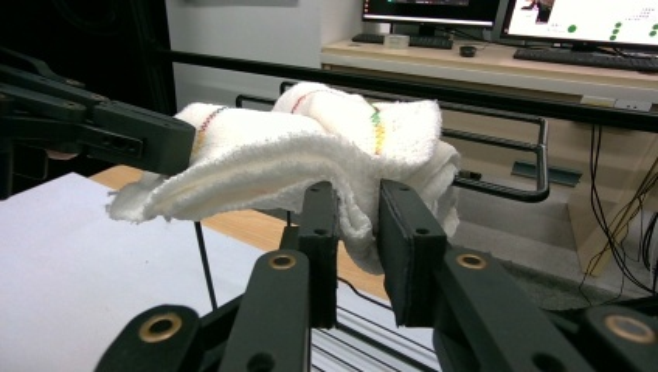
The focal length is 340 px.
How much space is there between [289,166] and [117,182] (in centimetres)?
67.6

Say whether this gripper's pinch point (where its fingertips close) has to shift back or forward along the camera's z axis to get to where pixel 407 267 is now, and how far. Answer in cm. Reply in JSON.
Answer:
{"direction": "back", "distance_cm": 3.9}

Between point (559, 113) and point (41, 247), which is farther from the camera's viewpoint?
point (559, 113)

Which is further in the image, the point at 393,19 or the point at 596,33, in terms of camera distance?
the point at 393,19

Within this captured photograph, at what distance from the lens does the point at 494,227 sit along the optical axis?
61.95 inches

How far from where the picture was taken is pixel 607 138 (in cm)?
108.5

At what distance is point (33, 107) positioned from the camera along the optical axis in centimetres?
13.1

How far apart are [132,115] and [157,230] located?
1.411 ft

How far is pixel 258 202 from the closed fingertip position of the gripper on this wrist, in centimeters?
4.3

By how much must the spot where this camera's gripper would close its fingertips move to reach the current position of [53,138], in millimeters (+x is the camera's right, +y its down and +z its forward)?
(-117, -25, 20)

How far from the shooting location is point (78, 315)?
38.4 cm

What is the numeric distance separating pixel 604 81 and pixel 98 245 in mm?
1366

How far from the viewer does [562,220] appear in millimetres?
1623

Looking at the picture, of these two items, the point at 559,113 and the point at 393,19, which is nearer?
the point at 559,113

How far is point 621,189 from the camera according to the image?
113.6 centimetres

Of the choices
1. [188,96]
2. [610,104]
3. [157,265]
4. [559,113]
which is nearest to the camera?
[157,265]

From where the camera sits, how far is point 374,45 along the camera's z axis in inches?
56.68

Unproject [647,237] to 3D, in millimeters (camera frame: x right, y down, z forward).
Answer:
(1141, 187, 1197)

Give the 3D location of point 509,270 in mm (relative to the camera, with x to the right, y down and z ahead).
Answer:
(721, 337, 1333)

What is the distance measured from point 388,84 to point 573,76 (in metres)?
0.596

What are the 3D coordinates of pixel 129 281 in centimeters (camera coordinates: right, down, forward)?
(-25.6, 12.3, 43.2)

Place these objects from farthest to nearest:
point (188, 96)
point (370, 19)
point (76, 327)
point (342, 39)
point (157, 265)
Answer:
point (188, 96) → point (370, 19) → point (342, 39) → point (157, 265) → point (76, 327)

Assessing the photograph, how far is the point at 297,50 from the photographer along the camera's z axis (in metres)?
1.434

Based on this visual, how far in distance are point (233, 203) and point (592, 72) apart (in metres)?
1.336

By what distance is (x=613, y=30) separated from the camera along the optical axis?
1197 mm

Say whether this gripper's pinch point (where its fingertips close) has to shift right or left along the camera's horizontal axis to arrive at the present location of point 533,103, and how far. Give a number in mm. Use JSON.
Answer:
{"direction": "right", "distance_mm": 514}

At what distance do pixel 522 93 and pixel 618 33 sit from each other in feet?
1.453
